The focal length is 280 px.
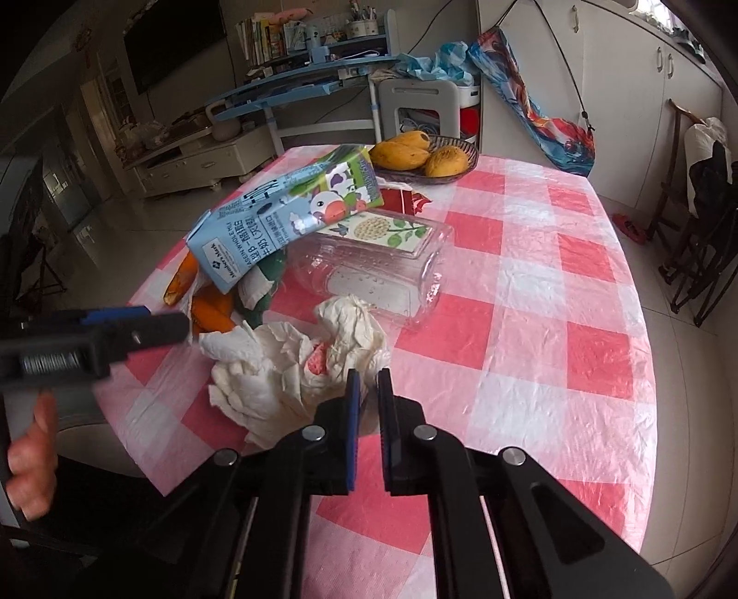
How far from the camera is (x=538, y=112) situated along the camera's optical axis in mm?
718

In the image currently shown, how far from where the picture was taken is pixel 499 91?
723 millimetres

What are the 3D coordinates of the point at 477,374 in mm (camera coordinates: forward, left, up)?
(155, -63, -39)

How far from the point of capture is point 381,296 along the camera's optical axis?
0.17 m

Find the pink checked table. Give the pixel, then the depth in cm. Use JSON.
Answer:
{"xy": [530, 323], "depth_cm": 17.0}

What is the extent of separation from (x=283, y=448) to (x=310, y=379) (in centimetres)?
5.9

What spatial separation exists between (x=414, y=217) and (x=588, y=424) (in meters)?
0.17

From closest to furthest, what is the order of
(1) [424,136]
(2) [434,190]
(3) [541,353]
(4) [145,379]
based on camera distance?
1. (3) [541,353]
2. (4) [145,379]
3. (2) [434,190]
4. (1) [424,136]

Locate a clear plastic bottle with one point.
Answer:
[377,272]

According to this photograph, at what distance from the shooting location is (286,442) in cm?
7.1

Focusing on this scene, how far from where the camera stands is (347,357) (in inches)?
5.04

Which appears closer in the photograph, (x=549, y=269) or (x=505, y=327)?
(x=505, y=327)

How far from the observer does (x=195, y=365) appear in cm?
18.3

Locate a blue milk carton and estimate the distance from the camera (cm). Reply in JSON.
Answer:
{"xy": [286, 217], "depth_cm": 15.2}

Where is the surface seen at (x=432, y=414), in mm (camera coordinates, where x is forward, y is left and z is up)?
(144, -35, -58)

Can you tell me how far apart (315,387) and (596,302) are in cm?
21.1

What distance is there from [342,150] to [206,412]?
19.8 centimetres

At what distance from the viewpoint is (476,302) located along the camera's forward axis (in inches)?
7.41

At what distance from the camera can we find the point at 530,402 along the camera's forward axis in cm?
13.7

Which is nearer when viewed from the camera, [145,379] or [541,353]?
[541,353]

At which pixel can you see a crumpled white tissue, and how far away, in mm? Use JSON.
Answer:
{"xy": [286, 364], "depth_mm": 137}
